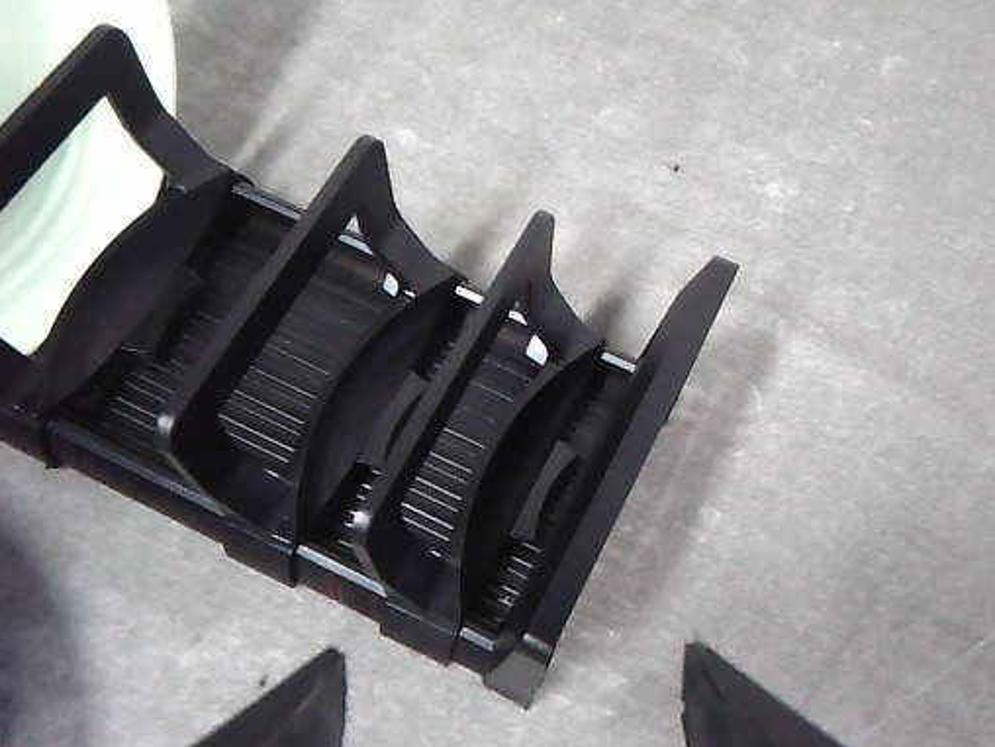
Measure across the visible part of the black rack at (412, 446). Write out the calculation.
Actual size ≈ 12.6 cm
Opposite edges: (185, 520), (369, 138)
Apparent size = √((369 − 185)² + (520 − 138)²) = 424 px
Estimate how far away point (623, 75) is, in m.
0.363
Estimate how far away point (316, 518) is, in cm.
26.2
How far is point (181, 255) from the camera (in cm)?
29.4
